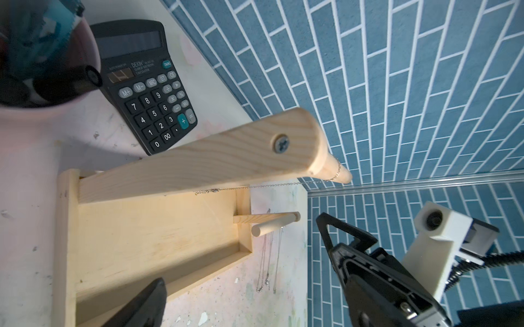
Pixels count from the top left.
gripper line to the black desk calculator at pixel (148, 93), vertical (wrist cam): up: 6.8 cm
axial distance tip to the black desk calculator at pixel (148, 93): 21.0 cm
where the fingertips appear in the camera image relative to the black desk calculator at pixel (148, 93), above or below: below
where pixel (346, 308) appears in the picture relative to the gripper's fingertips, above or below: below
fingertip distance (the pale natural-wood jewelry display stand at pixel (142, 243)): 21.4 cm
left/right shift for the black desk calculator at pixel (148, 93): left: 14.8 cm
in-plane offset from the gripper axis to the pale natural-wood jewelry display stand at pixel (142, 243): left: 15.1 cm and down: 9.8 cm
